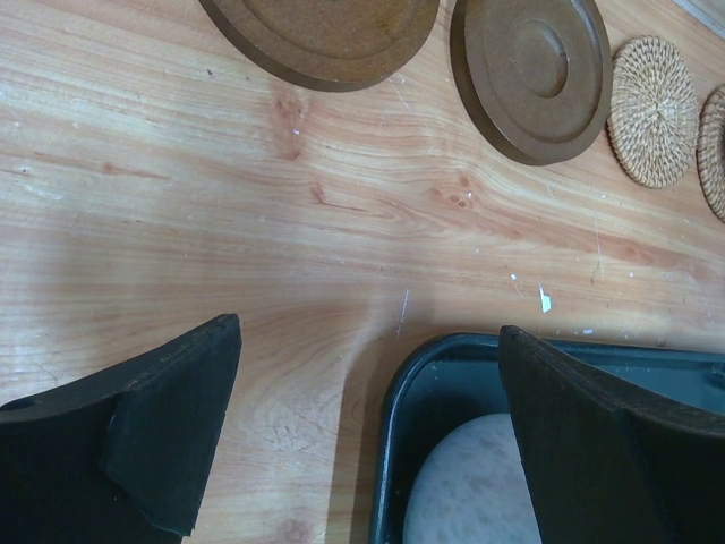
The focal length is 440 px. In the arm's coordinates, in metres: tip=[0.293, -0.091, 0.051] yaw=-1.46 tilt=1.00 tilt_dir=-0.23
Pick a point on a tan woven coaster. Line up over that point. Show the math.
Tan woven coaster: at (653, 118)
Going straight down, the gripper lands at: (322, 323)
Error right in the picture ≈ 0.218 m
Error up in the picture ≈ 0.130 m
Picture right, in the arm's axes = (cos(yaw), sin(yaw)) = (cos(-1.46), sin(-1.46)) = (0.111, -0.994)
Picture up, in the arm's axes = (-sin(yaw), cos(yaw)) = (0.994, 0.111)
Move = error right × picture right + error up × picture up = 0.218 × (0.111, -0.994) + 0.130 × (0.994, 0.111) = (0.153, -0.202) m
Goal = tip + move = (0.293, -0.091) + (0.153, -0.202) = (0.446, -0.293) m
Distance to move = √(0.153² + (-0.202)²) = 0.253 m
Lined up before the move (within 0.02 m)? 0.253 ≥ 0.02, so no
